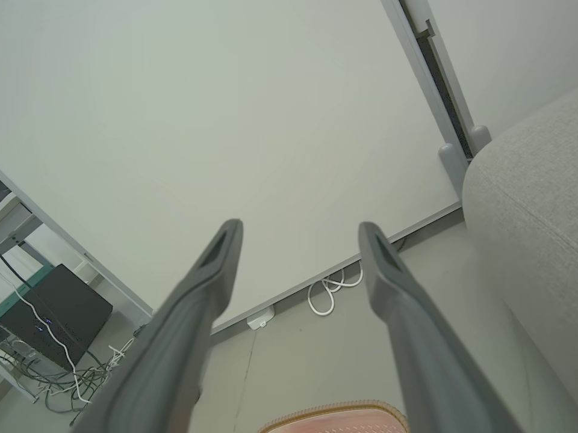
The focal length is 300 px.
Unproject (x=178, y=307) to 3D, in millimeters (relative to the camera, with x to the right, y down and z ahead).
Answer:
(-27, 22, 74)

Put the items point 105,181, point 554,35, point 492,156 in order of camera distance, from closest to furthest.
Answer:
point 492,156 → point 554,35 → point 105,181

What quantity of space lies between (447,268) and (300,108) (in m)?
0.523

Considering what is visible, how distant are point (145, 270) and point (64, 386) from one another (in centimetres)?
113.2

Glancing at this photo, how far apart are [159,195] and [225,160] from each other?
0.660 feet

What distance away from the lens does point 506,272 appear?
34.3 centimetres

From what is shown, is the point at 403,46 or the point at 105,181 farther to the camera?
the point at 105,181

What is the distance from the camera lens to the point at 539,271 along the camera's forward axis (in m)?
0.263

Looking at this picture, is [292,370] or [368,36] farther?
[292,370]

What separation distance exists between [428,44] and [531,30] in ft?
0.696

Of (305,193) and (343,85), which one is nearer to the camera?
(343,85)

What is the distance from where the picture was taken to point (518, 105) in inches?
24.68

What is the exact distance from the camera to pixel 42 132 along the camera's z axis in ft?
2.297

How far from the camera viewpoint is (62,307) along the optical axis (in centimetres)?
170.8

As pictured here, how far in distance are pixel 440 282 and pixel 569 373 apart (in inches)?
16.99

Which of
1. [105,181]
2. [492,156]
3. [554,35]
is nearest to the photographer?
[492,156]

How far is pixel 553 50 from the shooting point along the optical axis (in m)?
0.568

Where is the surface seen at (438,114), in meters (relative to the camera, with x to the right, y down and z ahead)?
(0.340, -0.233, 0.647)

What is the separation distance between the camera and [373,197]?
0.746 metres

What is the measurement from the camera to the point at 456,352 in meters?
0.057

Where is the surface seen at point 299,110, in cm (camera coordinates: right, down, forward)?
(2.4, -23.7, 65.6)

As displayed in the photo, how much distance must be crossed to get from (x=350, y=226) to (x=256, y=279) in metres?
0.321

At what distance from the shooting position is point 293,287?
89.2 centimetres
